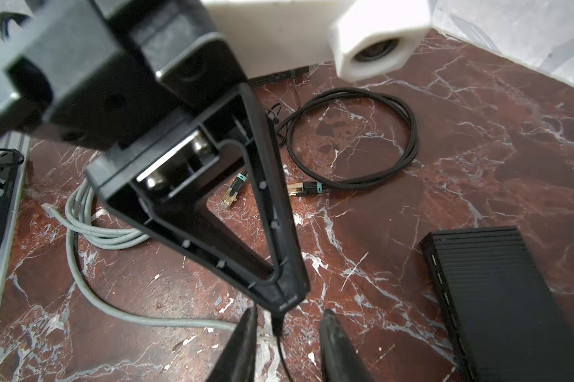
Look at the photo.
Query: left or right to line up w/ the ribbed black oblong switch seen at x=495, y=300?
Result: Right.
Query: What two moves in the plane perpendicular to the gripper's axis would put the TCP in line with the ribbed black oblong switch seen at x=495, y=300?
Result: Right by 155 millimeters / down by 55 millimeters.
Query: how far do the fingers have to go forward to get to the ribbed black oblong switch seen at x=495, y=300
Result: 51 millimeters.
